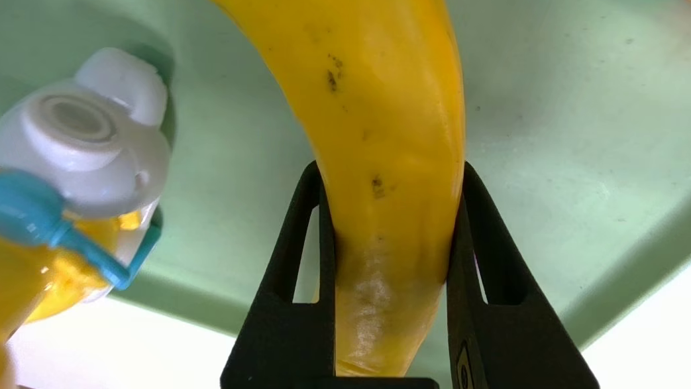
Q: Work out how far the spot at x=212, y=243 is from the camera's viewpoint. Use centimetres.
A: 16.5 centimetres
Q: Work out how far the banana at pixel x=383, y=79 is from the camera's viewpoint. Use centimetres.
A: 7.7 centimetres
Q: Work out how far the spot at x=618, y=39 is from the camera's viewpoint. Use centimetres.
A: 10.7 centimetres
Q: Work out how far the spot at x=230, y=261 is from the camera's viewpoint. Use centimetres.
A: 17.0 centimetres
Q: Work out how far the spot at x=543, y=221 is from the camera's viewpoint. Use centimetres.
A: 14.3 centimetres
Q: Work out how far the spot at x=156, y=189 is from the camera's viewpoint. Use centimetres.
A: 12.2 centimetres
